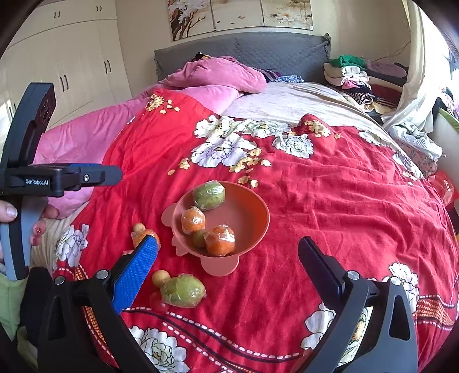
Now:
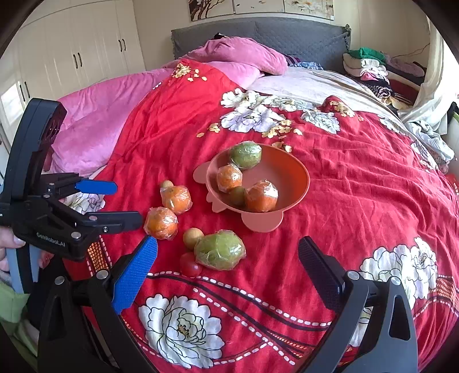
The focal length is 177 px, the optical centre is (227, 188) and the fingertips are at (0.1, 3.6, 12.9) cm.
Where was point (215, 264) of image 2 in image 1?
[177, 304]
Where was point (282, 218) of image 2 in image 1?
[237, 262]
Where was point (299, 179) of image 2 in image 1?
[259, 219]
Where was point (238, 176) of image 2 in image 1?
[199, 220]
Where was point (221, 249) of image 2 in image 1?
[180, 292]
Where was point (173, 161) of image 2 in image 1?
[145, 201]
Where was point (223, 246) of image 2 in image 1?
[182, 289]
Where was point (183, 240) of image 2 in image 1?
[152, 280]
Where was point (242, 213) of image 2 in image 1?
[201, 258]
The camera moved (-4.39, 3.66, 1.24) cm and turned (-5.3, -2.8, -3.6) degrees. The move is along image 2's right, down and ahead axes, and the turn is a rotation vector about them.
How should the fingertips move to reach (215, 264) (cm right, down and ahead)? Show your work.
Same point in image 1: (177, 304)
Lens distortion: too large to triangulate
Depth ≈ 16.5 cm
Right of the camera ≈ -1.2 cm
Down from the camera ≈ 7.6 cm
From the fingertips = (right, down, depth) - fingertips = (-1.2, 7.6, 16.5) - (0.1, 3.6, 12.9) = (-1.3, 4.0, 3.6) cm
Would the fingertips close on that exact spot? no
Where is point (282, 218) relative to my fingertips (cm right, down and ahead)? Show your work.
Same point in image 1: (237, 262)
Lens distortion: small
Corrected for the turn = (237, 262) rotated by (5.3, 2.8, 3.6) degrees = (241, 244)
Disparity in x = 241 - 282 = -41 px
Pixels from centre = 241 - 227 = 14 px
Depth = (focal length × move right - pixels from centre × move ahead) / disparity = (177 × (-4.39) - 14 × 1.24) / (-41) = (-777.03 - 17.36) / (-41) = -794.39 / (-41) = 19.4 cm
Right of the camera ≈ 6.3 cm
Down from the camera ≈ 3.4 cm
From the fingertips = (right, down, depth) - fingertips = (6.3, 3.4, 19.4) - (0.1, 3.6, 12.9) = (6.2, -0.2, 6.5) cm
Would the fingertips close on that exact spot? no
